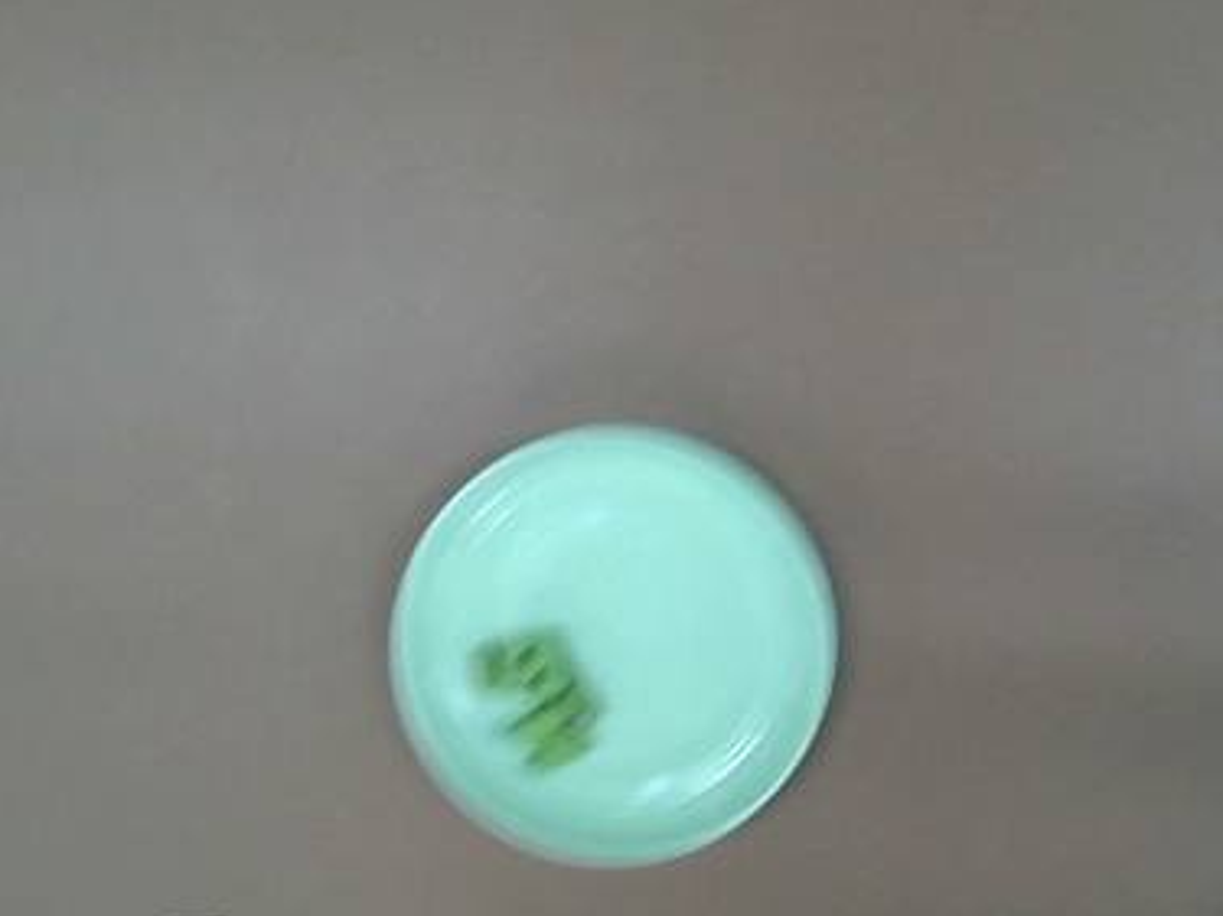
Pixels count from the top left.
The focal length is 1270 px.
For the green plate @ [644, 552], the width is 20.2 centimetres.
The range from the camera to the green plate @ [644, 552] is 59.5 centimetres.
